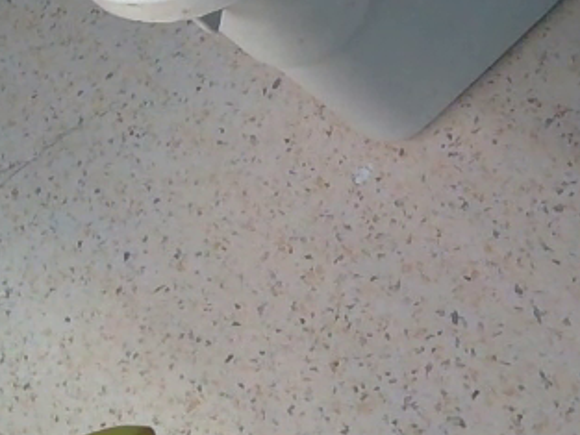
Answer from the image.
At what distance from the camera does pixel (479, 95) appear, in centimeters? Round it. 29 centimeters
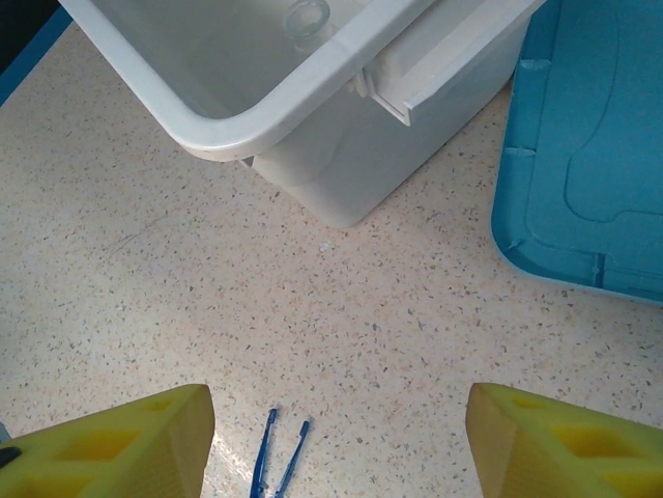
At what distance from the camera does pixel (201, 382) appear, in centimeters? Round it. 31 centimeters
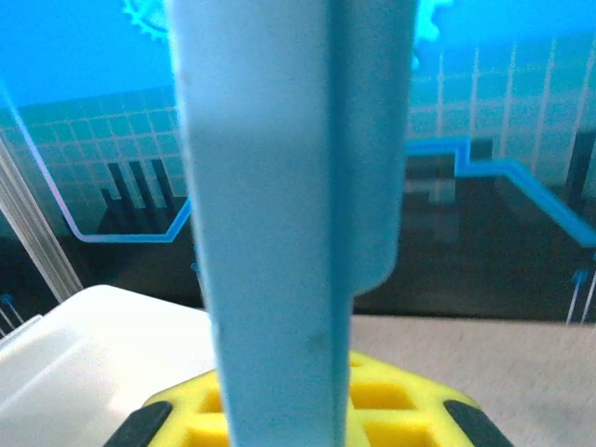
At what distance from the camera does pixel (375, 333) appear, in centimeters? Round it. 58 centimeters
